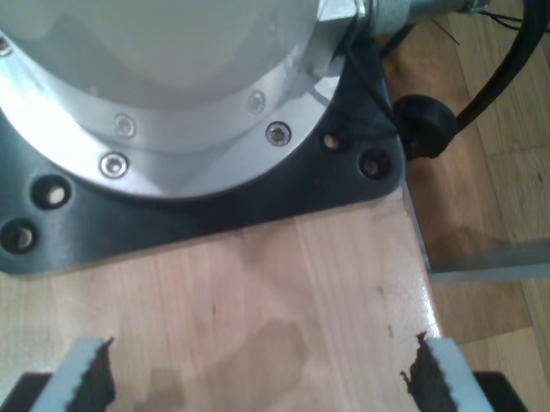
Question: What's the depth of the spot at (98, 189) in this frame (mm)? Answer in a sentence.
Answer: The spot at (98, 189) lies at roughly 163 millimetres from the camera.

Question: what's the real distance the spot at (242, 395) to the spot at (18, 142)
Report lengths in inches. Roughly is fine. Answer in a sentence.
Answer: The spot at (242, 395) and the spot at (18, 142) sit about 4 inches from each other.

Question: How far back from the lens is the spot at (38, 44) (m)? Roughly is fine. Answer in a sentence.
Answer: From the viewpoint of this photo, the spot at (38, 44) is 0.08 metres away.

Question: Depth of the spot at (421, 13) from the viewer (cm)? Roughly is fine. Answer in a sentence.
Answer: Measured from the camera, the spot at (421, 13) is 16 centimetres away.

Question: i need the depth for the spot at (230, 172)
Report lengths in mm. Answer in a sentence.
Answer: Relative to the camera, the spot at (230, 172) sits at a depth of 160 millimetres.

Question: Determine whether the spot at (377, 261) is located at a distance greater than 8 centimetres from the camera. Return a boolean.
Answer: True

